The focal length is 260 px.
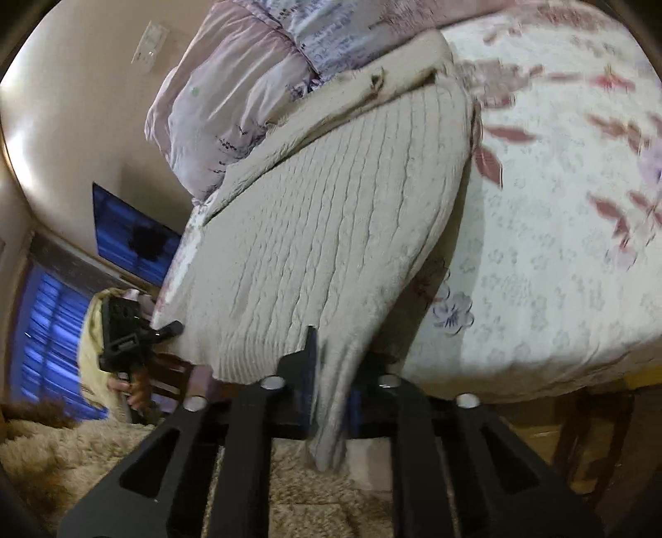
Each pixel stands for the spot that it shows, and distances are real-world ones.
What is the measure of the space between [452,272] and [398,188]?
65 mm

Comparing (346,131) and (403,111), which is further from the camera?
(346,131)

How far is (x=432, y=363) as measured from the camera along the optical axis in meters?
0.105

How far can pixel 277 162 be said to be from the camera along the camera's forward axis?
1.093 feet

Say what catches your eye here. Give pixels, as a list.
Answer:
- bed (559, 257)

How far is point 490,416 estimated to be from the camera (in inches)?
2.19

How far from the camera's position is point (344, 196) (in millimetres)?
184

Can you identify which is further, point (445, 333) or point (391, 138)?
point (391, 138)

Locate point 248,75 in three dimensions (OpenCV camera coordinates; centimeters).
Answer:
(-16.1, -37.8, 37.2)

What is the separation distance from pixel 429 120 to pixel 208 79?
1.557 feet

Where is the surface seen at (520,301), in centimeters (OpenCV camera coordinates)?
(8.1, 1.4, 8.6)

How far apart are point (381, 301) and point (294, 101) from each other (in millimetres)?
460

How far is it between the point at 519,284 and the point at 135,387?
1.499 feet

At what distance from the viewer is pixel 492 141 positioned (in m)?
0.120

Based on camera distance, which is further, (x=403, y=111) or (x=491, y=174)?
(x=403, y=111)

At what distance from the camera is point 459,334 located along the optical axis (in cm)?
10.1

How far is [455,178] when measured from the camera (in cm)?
11.9

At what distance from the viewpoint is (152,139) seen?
53.7cm
